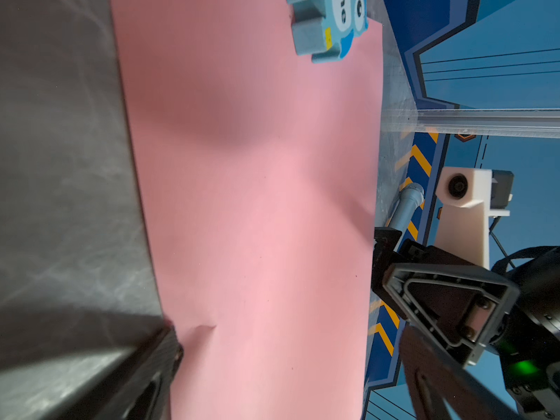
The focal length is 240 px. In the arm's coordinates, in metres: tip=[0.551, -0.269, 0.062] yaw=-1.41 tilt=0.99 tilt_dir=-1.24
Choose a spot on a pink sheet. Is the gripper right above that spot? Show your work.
Pink sheet: pixel (253, 127)
Where the gripper would land: (222, 300)
Error right in the picture ≈ 0.025 m
Error up in the picture ≈ 0.076 m
Picture right, in the arm's axes = (cos(yaw), sin(yaw)) = (cos(-1.41), sin(-1.41)) = (0.160, -0.987)
Picture up, in the arm's axes = (-sin(yaw), cos(yaw)) = (0.987, 0.160)
Move = error right · picture right + error up · picture up = 0.025 · (0.160, -0.987) + 0.076 · (0.987, 0.160) = (0.079, -0.013) m
New position = tip + move = (0.551, -0.269) + (0.079, -0.013) = (0.630, -0.282) m
Distance to move = √(0.079² + (-0.013)²) = 0.080 m
Lined up (within 0.02 m)? 0.080 ≥ 0.02, so no
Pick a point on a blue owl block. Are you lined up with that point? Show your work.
Blue owl block: pixel (330, 22)
Where the gripper would land: (222, 300)
Error right in the picture ≈ 0.070 m
Error up in the picture ≈ 0.122 m
Picture right, in the arm's axes = (cos(yaw), sin(yaw)) = (cos(-1.41), sin(-1.41)) = (0.160, -0.987)
Picture up, in the arm's axes = (-sin(yaw), cos(yaw)) = (0.987, 0.160)
Move = error right · picture right + error up · picture up = 0.070 · (0.160, -0.987) + 0.122 · (0.987, 0.160) = (0.132, -0.050) m
New position = tip + move = (0.551, -0.269) + (0.132, -0.050) = (0.683, -0.319) m
Distance to move = √(0.132² + (-0.050)²) = 0.141 m
Lined up (within 0.02 m)? 0.141 ≥ 0.02, so no
